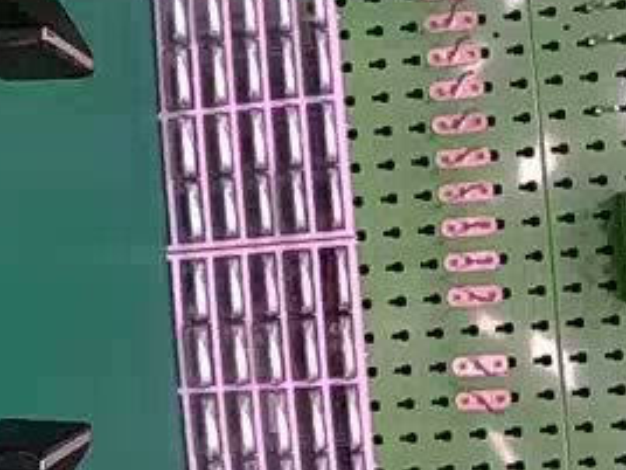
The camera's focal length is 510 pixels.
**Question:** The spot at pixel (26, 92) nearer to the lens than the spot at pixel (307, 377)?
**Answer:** Yep

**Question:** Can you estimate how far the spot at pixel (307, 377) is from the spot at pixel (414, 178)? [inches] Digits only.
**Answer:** 13

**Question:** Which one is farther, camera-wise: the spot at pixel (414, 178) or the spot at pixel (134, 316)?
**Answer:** spot at pixel (414, 178)

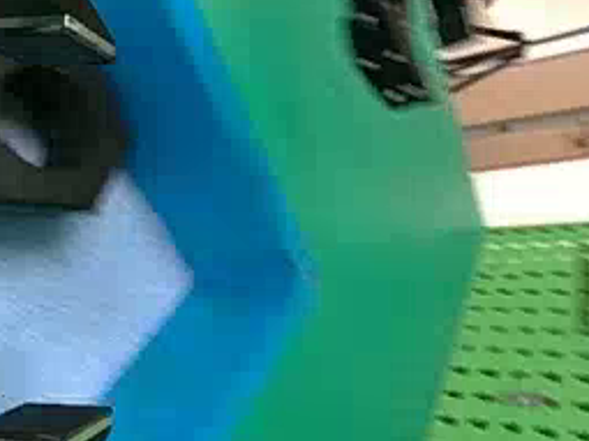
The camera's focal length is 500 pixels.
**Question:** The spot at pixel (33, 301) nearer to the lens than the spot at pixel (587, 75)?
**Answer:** Yep

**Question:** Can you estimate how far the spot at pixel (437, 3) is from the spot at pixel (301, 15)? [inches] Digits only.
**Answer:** 11

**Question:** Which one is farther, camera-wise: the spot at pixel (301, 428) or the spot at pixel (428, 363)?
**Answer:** spot at pixel (428, 363)

